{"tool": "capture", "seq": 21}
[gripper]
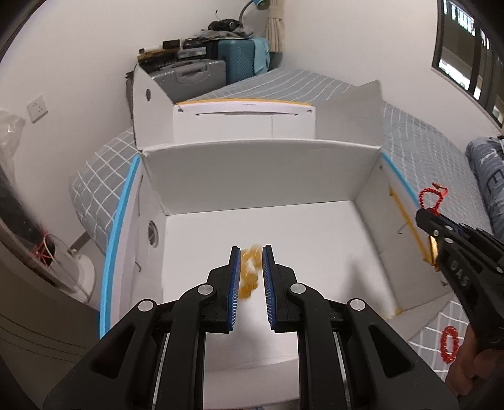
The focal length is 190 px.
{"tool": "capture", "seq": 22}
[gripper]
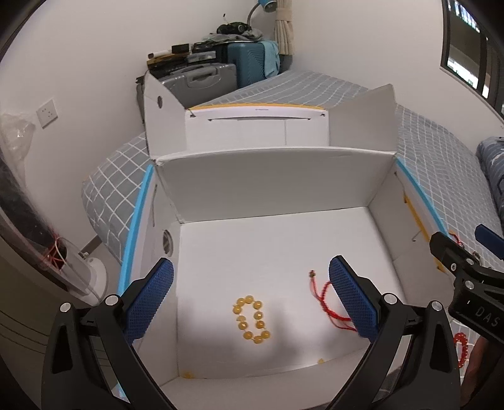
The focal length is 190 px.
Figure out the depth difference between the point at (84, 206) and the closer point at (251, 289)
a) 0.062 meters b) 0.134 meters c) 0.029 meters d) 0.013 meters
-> b
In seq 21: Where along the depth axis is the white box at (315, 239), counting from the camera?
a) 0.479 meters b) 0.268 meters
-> b
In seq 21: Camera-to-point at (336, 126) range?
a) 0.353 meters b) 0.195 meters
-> a
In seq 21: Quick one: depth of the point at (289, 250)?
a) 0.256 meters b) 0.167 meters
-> a
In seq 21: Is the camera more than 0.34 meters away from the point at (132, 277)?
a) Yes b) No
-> b
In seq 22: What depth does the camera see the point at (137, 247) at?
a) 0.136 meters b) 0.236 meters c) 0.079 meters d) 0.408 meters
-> a
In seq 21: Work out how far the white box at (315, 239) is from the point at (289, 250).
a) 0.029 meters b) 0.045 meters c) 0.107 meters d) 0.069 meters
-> b
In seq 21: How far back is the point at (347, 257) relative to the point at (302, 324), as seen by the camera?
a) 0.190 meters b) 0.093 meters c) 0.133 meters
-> a
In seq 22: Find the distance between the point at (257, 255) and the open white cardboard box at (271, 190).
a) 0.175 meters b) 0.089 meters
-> b
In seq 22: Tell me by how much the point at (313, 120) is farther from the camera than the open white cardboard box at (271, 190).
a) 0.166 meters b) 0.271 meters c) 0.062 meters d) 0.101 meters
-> a
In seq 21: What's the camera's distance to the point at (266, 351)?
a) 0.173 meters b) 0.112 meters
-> a
